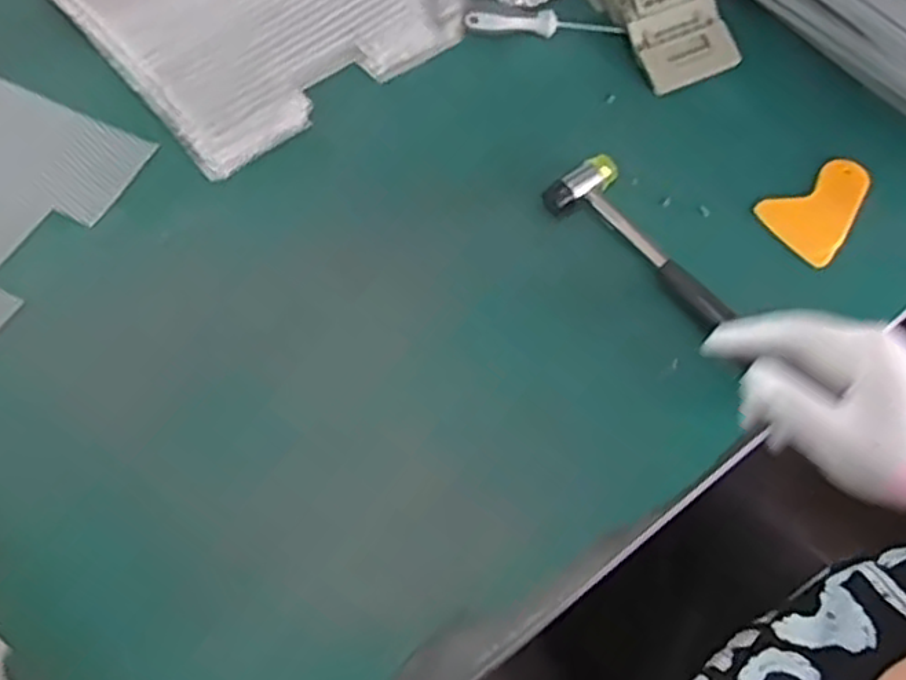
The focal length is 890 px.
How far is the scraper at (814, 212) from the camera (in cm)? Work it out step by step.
Opposite edges: (856, 161), (783, 245)
Actual size ≈ 8.9 cm
Apparent size = √((856 - 783)² + (245 - 161)²) = 111 px
Depth = focal length × actual size / apparent size = 890 × 8.9 / 111 = 71.4 cm
